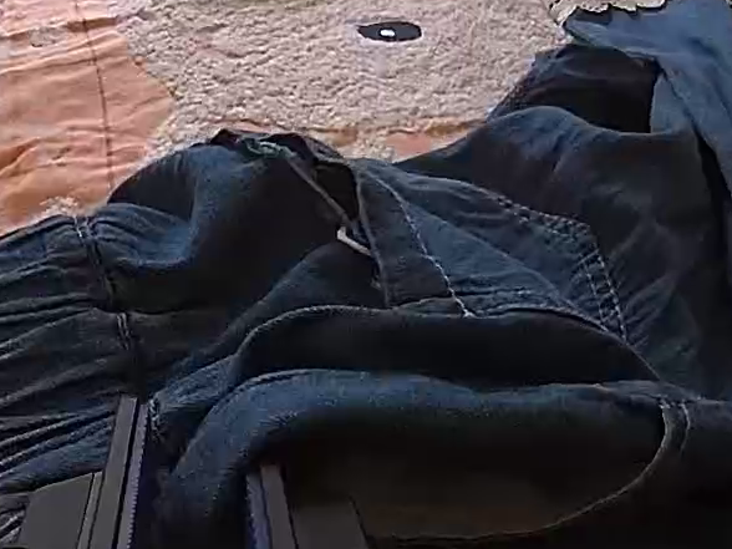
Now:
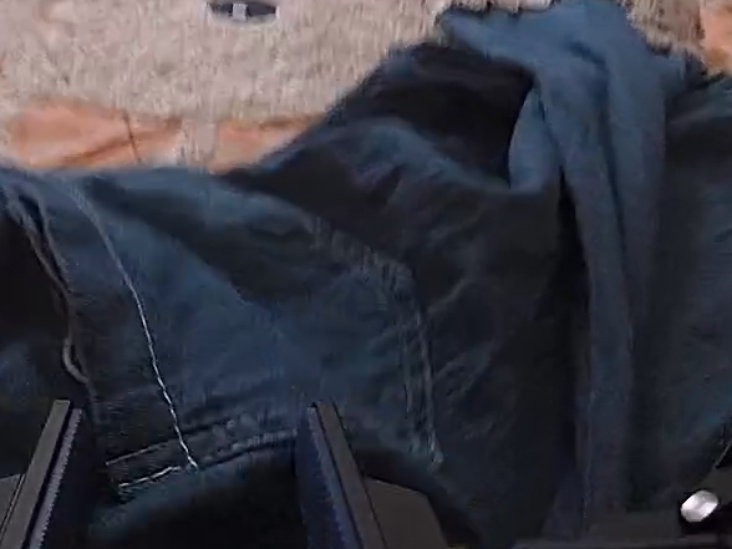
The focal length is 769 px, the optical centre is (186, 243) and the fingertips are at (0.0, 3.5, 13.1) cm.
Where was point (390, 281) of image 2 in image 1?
[572, 236]
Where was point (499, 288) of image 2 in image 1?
[668, 233]
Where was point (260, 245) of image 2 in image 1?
[462, 213]
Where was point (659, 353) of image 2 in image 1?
out of view
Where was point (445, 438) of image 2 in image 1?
[646, 356]
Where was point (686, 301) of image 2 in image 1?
out of view
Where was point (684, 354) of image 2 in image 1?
out of view
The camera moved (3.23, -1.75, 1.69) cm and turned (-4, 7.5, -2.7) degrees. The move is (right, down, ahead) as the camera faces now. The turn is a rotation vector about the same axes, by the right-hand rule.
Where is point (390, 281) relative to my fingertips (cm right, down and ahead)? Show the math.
In image 1: (572, 236)
Lens distortion: too large to triangulate
Estimated depth ≈ 19.0 cm
Right of the camera ≈ 5.2 cm
Down from the camera ≈ 1.0 cm
Offset = (right, down, depth) − fingertips = (5.2, 1.0, 19.0) − (0.0, 3.5, 13.1) = (5.2, -2.5, 5.9) cm
Between the fingers? no
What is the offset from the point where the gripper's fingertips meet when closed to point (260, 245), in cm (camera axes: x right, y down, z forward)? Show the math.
In image 1: (462, 213)
Lens distortion: too large to triangulate
Estimated depth ≈ 18.9 cm
Right of the camera = (x − centre x) × depth / focal length = (260 − 186) × 18.9 / 769 = 1.8 cm
Down from the camera = (y − centre y) × depth / focal length = (245 − 243) × 18.9 / 769 = 0.0 cm
Offset = (right, down, depth) − fingertips = (1.8, 0.0, 18.9) − (0.0, 3.5, 13.1) = (1.8, -3.5, 5.8) cm
Between the fingers? no
